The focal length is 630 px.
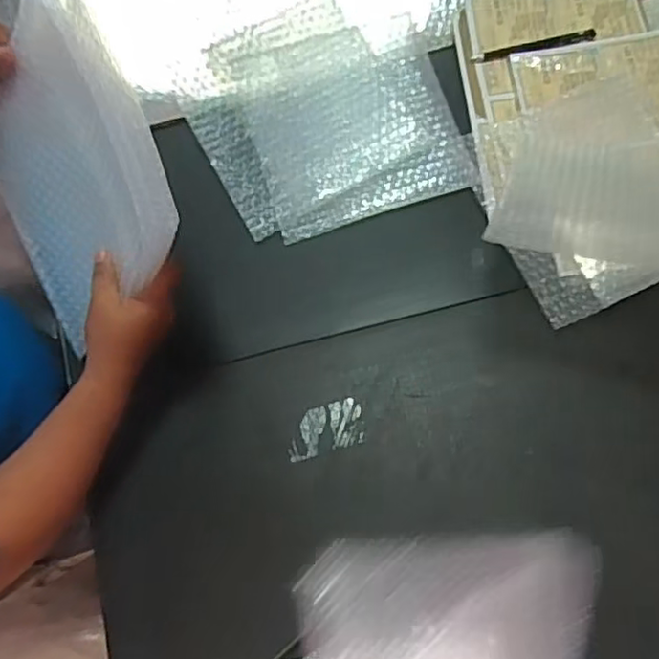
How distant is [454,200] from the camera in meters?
0.709

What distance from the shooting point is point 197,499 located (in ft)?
1.996

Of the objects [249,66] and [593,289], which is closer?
[593,289]

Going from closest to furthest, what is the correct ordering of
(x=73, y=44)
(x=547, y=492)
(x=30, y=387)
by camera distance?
(x=73, y=44) → (x=547, y=492) → (x=30, y=387)

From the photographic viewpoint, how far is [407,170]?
0.723 metres

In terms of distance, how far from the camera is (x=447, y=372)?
635 millimetres

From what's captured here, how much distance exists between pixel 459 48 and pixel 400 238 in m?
0.257

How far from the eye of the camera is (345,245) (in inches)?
28.64

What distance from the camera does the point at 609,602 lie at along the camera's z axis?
54.2 centimetres

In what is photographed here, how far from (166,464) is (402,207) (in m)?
0.375

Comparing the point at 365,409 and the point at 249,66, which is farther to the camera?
the point at 249,66

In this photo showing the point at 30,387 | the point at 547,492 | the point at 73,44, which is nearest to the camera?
the point at 73,44

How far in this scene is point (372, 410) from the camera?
0.639m

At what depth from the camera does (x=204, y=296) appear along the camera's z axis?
2.308 feet

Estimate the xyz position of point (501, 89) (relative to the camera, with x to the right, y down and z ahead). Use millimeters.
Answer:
(206, -282, 761)

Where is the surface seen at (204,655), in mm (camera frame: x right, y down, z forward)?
(-113, 296, 557)

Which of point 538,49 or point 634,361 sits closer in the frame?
point 634,361

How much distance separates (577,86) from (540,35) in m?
0.086

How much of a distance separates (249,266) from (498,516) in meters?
0.379

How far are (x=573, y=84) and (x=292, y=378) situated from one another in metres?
0.474

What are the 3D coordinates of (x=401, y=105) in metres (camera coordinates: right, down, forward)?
(0.085, -0.254, 0.745)

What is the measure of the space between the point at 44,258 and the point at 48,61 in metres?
0.189

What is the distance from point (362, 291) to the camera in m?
0.716
